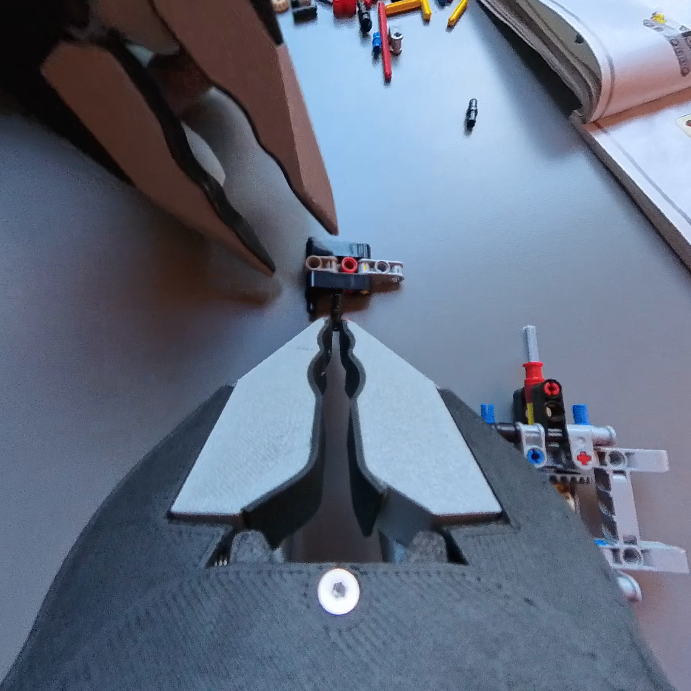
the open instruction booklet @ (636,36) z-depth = 18.2 centimeters
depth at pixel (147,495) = 6.5 centimeters
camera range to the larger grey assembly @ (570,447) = 12.1 centimeters
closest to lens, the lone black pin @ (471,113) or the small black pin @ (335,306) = the small black pin
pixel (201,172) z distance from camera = 14.0 centimeters
